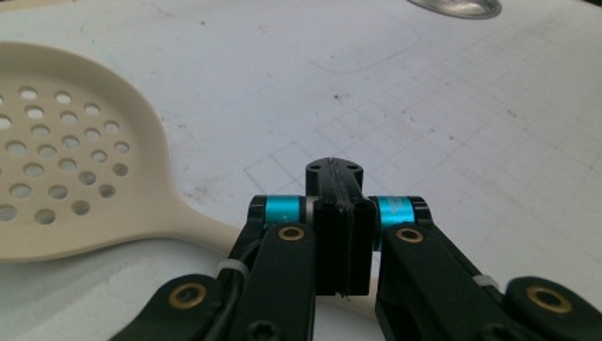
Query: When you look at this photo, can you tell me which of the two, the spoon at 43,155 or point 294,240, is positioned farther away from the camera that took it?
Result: The spoon at 43,155
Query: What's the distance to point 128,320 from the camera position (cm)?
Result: 12cm
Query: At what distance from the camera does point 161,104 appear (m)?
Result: 0.21m
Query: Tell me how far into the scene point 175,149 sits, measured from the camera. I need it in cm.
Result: 18cm
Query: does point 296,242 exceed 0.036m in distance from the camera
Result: Yes
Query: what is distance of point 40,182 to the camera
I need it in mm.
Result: 125mm
